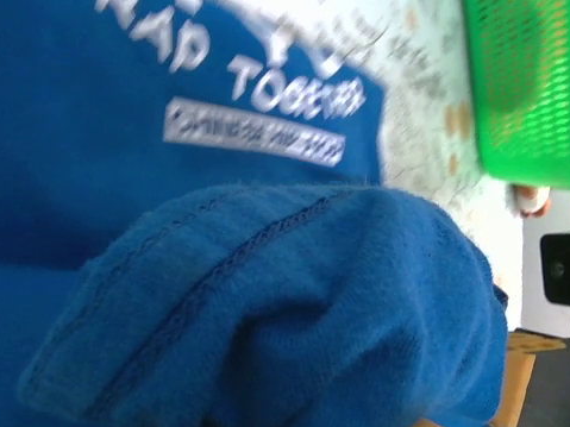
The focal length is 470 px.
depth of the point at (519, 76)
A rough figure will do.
42 cm from the camera.
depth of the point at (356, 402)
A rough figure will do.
6 cm from the camera.
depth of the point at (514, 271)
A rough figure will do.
62 cm from the camera.
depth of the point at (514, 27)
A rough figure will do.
41 cm from the camera.
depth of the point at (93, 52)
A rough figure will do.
14 cm from the camera.
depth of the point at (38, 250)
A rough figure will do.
13 cm from the camera.
